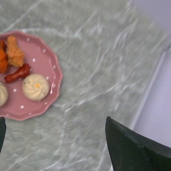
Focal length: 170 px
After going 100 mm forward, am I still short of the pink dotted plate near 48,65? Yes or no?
yes
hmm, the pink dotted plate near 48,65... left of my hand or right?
left
